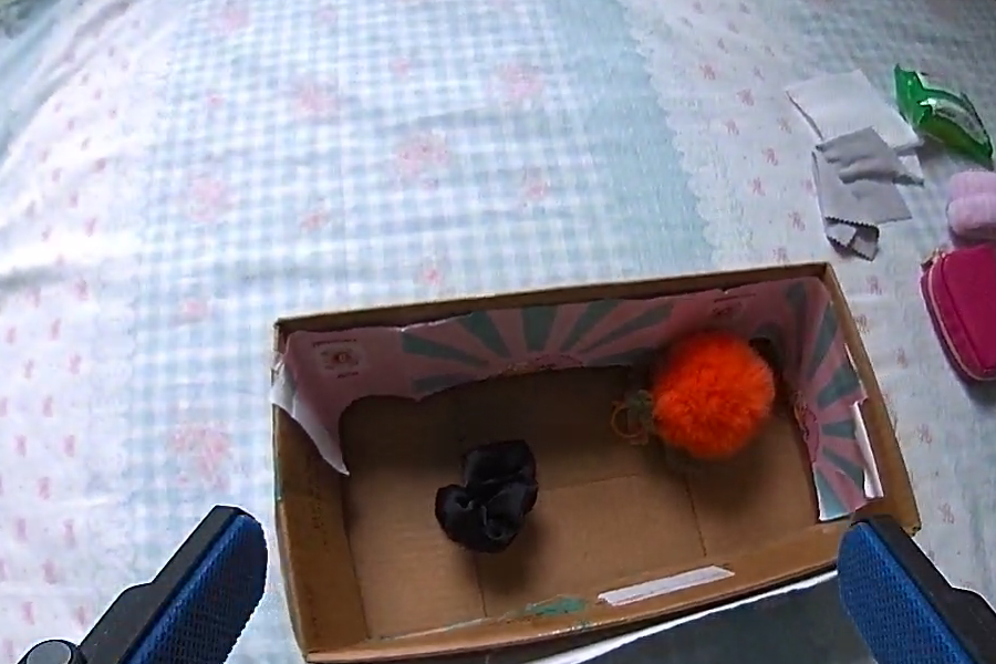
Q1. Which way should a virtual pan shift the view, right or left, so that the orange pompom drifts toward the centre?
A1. right

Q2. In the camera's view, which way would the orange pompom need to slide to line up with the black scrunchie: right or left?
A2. left

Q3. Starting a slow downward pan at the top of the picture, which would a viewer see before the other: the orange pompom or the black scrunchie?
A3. the orange pompom

